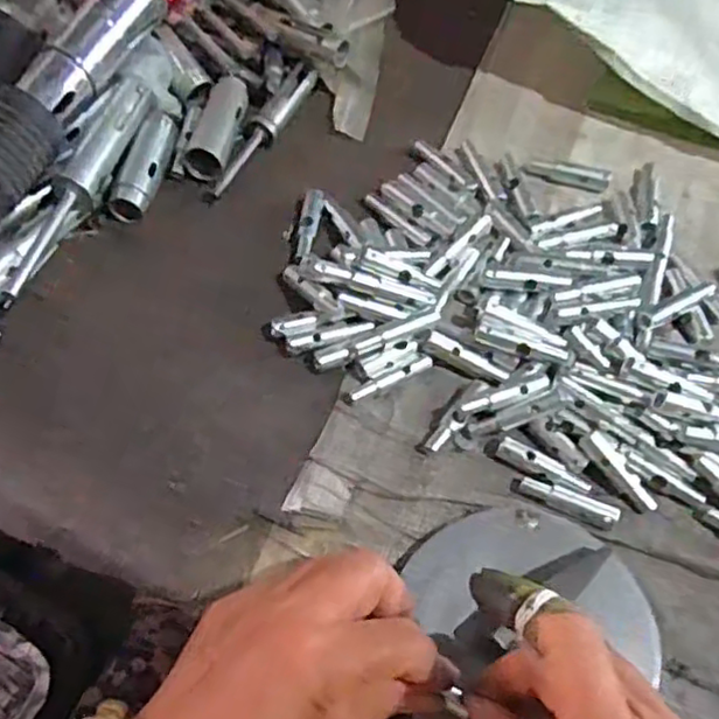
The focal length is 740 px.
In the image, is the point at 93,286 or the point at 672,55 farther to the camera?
the point at 672,55

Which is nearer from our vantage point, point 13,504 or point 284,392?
point 13,504

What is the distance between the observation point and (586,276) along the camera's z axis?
0.444m

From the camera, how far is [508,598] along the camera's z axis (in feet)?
0.874

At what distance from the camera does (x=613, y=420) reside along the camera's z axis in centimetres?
40.0

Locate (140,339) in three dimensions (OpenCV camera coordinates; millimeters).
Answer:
(-126, -10, 421)

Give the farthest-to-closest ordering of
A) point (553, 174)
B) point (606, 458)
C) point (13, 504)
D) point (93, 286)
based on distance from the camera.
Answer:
1. point (553, 174)
2. point (93, 286)
3. point (606, 458)
4. point (13, 504)

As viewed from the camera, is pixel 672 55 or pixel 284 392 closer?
pixel 284 392

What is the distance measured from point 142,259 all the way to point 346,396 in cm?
15.0

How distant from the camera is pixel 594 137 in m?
0.532

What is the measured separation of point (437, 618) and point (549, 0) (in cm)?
38.5

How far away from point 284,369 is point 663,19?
35.5 centimetres

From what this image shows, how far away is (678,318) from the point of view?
0.453 m

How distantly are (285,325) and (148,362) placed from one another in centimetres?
7.9

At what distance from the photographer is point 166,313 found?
433mm

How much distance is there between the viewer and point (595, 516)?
381 millimetres

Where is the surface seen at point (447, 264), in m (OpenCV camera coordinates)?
(0.049, -0.052, 0.451)

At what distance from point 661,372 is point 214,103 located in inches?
12.32

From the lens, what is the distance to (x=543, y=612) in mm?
256

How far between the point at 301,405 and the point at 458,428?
0.086 meters

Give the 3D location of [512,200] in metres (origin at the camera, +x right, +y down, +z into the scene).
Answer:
(0.093, -0.095, 0.489)

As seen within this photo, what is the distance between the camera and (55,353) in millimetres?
403

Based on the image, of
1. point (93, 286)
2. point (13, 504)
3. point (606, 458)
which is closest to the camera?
point (13, 504)
